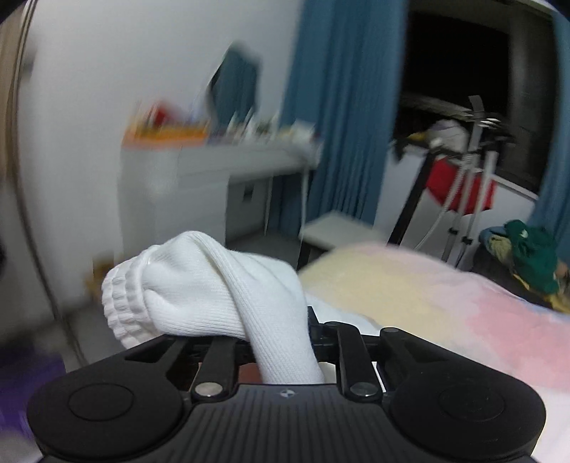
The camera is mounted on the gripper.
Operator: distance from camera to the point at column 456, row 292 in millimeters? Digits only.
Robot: 454
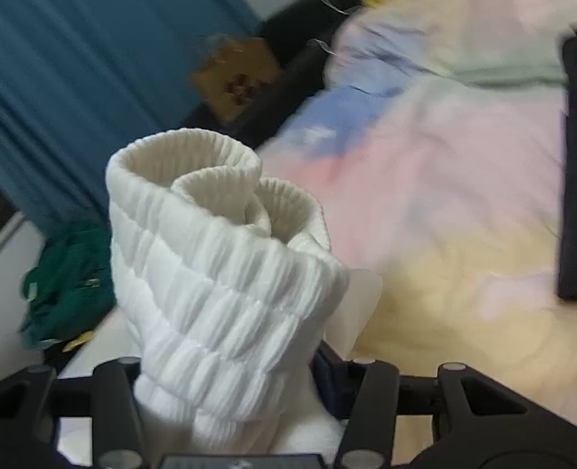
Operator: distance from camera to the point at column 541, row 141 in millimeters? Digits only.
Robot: 307
